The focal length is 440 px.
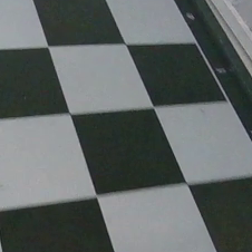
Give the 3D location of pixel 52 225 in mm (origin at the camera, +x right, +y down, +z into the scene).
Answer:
(-26, 36, 152)

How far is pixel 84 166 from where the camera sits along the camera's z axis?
0.565 feet

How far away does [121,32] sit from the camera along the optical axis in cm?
22.8

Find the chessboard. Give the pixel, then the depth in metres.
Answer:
(51, 152), 0.171 metres

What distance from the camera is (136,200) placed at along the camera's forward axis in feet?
0.560

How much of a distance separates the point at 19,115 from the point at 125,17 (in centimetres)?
9.0

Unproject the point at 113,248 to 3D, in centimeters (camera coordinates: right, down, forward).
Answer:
(-0.4, 4.4, 15.5)

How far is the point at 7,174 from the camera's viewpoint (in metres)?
0.159

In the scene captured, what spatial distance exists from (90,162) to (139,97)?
45 millimetres

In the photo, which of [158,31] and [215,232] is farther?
[158,31]

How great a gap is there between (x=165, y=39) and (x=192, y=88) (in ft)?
0.109

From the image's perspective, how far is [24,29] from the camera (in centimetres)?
20.9

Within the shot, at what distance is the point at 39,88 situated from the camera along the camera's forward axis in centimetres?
18.9

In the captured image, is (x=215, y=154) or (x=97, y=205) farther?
(x=215, y=154)

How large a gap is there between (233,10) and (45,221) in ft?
1.125

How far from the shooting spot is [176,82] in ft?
0.717

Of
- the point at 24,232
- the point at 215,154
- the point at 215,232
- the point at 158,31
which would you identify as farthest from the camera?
the point at 158,31

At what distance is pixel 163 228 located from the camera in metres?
0.167
